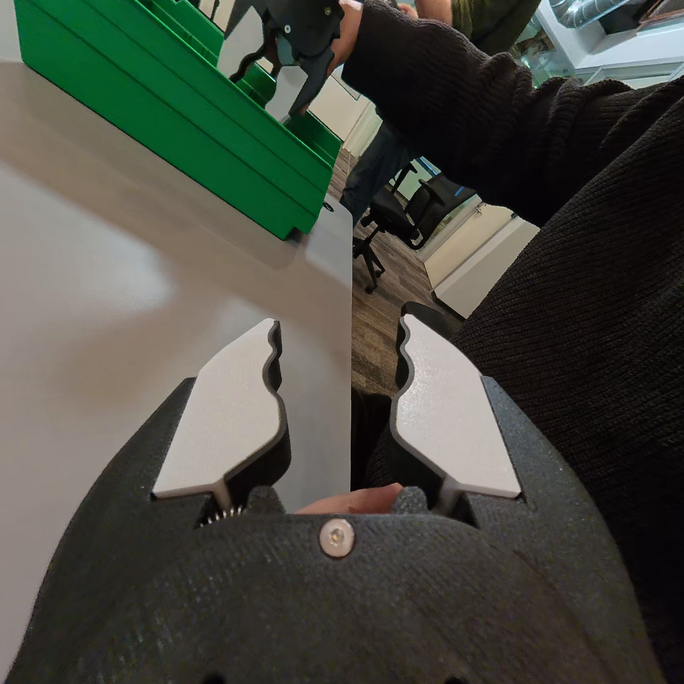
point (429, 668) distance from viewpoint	0.037 meters
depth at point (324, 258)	0.395 meters
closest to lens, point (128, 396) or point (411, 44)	point (128, 396)
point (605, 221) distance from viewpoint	0.212 meters
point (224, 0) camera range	3.548 meters
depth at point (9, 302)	0.139 meters
